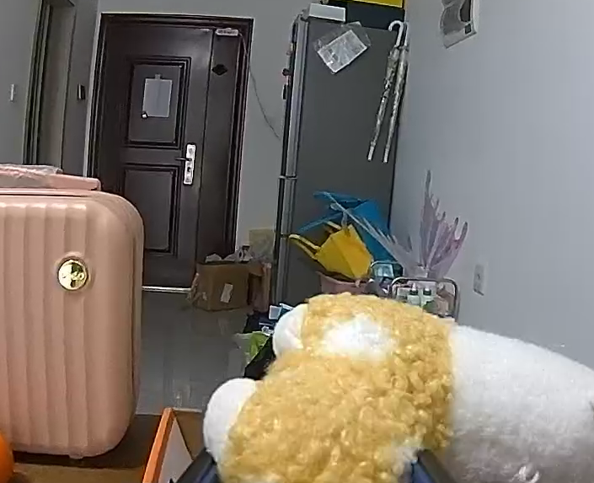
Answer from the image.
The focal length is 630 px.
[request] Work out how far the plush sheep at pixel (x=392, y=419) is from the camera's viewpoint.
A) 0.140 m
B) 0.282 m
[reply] A
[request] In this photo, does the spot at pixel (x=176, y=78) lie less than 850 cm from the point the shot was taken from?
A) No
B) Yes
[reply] B
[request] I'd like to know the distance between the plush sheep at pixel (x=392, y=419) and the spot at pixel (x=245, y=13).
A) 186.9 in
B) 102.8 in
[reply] A
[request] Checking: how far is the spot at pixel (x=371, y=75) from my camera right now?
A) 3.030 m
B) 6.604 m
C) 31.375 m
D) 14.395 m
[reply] A
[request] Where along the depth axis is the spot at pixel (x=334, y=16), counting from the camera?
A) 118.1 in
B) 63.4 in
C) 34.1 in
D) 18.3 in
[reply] A
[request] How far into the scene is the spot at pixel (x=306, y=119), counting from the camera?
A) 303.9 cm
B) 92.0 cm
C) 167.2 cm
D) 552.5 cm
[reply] A
